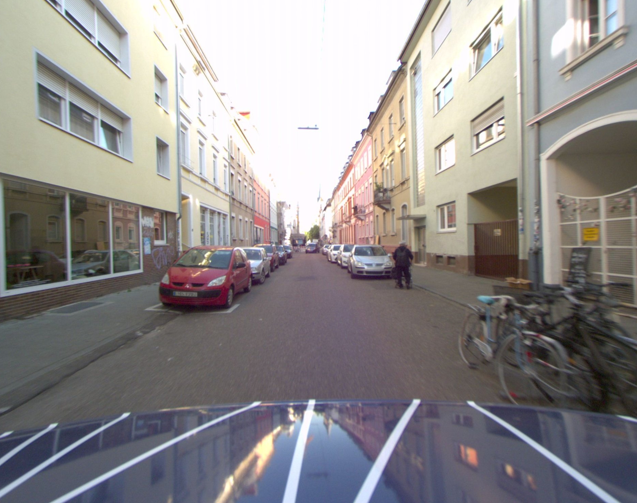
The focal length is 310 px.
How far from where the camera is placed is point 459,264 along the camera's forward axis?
495 inches

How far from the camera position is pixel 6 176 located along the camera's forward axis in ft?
18.8

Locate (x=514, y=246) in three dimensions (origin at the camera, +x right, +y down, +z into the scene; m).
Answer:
(7.43, -0.21, 11.91)

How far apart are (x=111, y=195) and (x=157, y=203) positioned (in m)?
2.73

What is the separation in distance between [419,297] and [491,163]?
5043mm

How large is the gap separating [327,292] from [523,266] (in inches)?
223

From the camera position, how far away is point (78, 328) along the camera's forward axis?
19.8 feet

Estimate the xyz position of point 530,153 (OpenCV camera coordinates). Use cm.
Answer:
(570, -263, 840)

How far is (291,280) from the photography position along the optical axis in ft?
45.7

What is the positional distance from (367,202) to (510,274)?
2316cm

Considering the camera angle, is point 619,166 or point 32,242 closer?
point 619,166

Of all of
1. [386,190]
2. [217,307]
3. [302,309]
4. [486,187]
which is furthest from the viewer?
[386,190]

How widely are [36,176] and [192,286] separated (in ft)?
12.8

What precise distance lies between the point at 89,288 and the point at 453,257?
41.9ft

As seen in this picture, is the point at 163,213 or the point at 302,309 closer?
the point at 302,309

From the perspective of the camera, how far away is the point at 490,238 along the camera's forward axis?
1185 cm

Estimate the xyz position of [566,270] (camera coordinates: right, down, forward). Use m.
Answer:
(6.20, 0.47, 7.87)

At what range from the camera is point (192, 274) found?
742 cm

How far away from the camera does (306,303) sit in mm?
8449

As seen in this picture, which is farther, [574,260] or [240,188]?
[240,188]

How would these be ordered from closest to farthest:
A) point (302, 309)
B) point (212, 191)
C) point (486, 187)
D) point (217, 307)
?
point (217, 307)
point (302, 309)
point (486, 187)
point (212, 191)

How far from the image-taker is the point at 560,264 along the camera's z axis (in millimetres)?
7822

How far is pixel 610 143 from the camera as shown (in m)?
7.25
